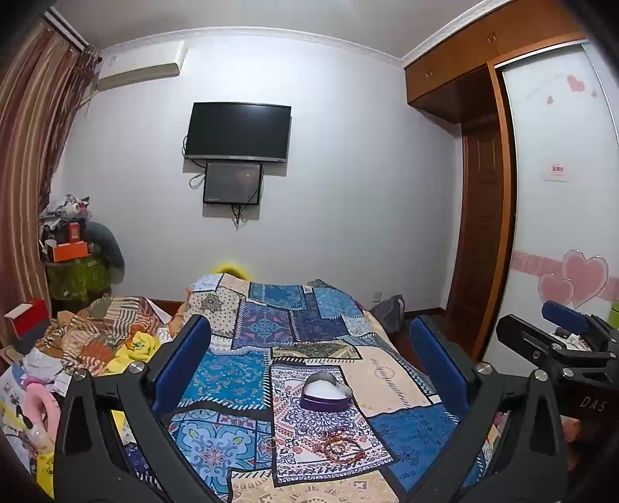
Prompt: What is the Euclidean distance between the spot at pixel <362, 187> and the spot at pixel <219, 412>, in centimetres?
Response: 175.4

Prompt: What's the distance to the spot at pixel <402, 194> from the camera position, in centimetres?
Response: 188.1

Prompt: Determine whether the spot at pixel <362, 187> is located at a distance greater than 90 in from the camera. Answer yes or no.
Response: no

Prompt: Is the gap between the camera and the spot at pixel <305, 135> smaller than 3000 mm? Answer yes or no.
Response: yes

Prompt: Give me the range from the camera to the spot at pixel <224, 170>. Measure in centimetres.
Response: 147.0

